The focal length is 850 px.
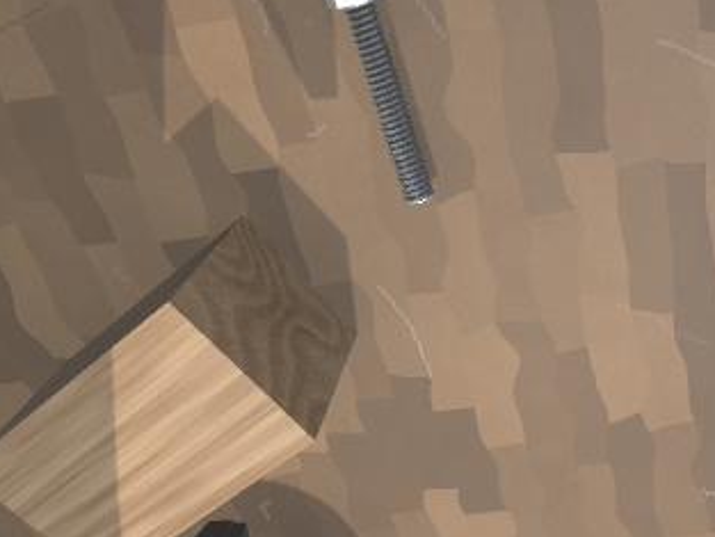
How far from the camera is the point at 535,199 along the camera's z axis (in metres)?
0.17

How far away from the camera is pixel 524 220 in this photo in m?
0.17

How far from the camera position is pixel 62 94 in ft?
0.57

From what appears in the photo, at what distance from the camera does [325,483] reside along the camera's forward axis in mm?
204

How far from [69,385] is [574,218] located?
0.10 m

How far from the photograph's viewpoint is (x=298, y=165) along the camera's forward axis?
0.17 meters

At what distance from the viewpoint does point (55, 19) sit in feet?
0.56

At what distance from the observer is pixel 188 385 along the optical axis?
0.15 metres

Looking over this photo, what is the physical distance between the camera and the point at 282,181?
174 mm

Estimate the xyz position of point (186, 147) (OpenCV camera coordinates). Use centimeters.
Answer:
(-3.2, -2.3, 17.5)

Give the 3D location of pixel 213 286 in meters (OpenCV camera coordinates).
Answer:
(-0.024, 0.003, 0.155)

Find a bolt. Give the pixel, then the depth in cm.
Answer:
[382,76], 15.4 cm
